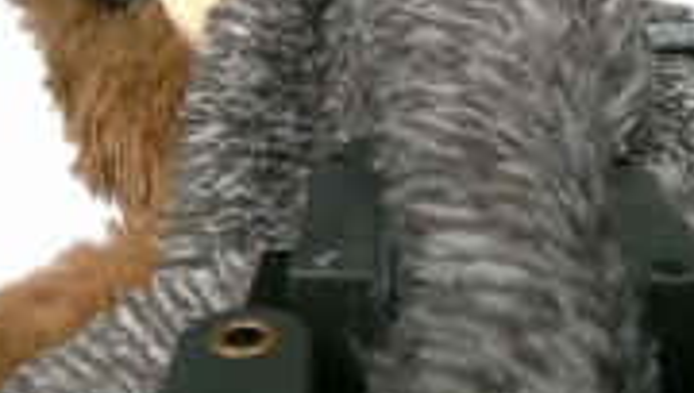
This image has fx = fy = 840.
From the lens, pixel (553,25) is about 92 millimetres away.
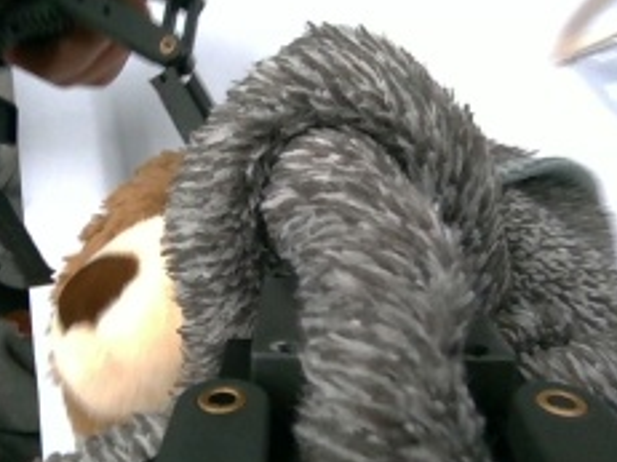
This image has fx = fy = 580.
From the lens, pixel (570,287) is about 106 millimetres away.
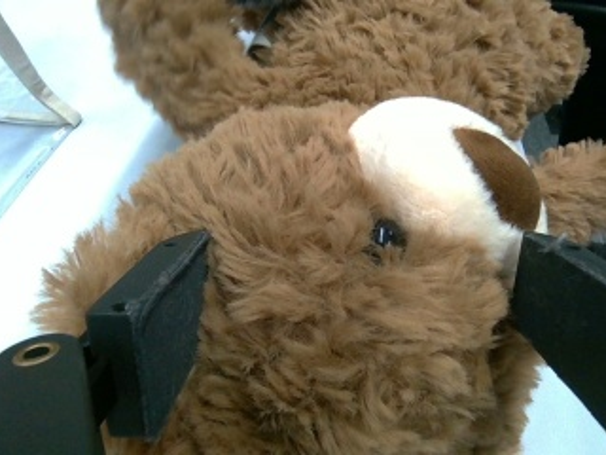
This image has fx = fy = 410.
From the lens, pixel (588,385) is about 68 millimetres away.
